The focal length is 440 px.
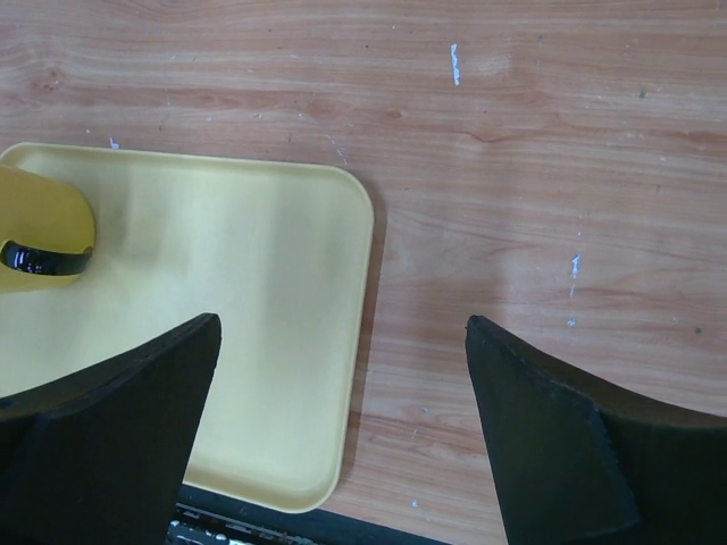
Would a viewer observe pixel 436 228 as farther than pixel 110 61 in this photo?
No

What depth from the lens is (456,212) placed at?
271 mm

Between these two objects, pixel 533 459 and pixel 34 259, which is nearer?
pixel 533 459

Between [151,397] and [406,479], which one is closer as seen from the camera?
[151,397]

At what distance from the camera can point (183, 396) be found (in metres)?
0.120

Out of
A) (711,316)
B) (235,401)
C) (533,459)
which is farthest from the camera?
(235,401)

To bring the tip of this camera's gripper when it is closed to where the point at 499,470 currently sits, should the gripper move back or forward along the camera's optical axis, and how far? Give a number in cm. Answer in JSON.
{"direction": "back", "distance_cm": 3.3}

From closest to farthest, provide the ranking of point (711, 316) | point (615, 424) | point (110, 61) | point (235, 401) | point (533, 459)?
point (615, 424) < point (533, 459) < point (711, 316) < point (235, 401) < point (110, 61)

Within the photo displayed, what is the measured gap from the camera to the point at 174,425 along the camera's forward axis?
114 millimetres

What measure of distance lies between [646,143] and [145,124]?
331mm

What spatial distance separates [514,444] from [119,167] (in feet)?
1.079

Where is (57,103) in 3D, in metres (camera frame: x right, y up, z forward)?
(-0.237, 0.130, 0.342)

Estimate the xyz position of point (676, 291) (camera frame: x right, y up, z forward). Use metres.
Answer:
(0.175, -0.012, 0.242)

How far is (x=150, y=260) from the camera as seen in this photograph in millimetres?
318

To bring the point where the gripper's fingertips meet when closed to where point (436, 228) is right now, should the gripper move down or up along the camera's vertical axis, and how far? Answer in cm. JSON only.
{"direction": "up", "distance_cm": 4.5}

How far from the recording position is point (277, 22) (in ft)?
0.985

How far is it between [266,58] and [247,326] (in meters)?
0.184

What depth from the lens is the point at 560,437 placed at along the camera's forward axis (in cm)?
8.1

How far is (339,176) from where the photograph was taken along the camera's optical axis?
0.929 ft

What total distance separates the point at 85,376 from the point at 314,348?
20.0 centimetres

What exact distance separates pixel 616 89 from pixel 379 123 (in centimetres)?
13.8

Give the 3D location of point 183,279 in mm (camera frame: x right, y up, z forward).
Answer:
(-125, -7, 311)

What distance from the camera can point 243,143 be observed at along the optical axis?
1.000 ft

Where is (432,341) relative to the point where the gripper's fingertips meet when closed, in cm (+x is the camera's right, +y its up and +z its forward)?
(5.1, -2.5, 12.3)

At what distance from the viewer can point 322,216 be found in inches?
11.32

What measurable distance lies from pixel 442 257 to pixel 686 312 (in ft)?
0.448

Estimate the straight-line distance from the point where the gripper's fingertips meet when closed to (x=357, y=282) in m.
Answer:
0.133
